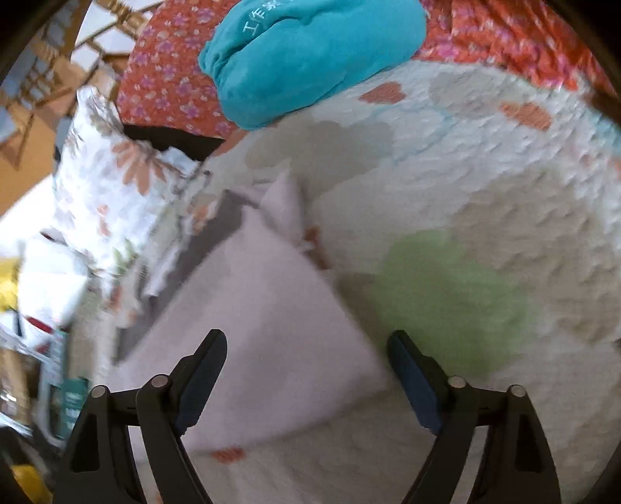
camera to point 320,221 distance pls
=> 7.6 in.
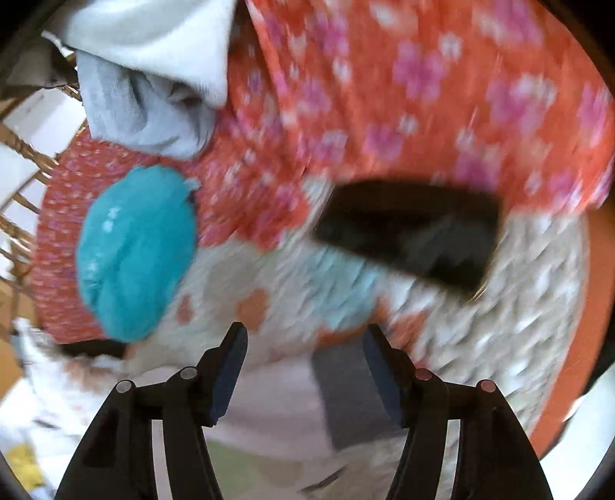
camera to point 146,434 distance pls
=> 2.1 in.
